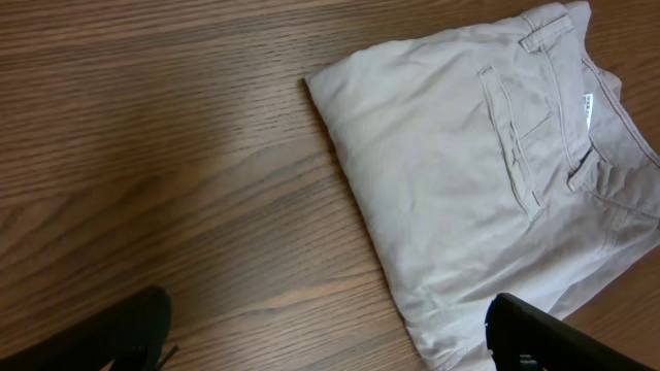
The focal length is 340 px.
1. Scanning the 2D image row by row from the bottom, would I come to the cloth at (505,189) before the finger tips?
no
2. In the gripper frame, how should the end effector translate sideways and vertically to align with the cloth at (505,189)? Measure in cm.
right: 17.0, down: 7.3
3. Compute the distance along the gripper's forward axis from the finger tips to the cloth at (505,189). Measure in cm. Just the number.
22.2
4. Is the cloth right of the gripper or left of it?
right
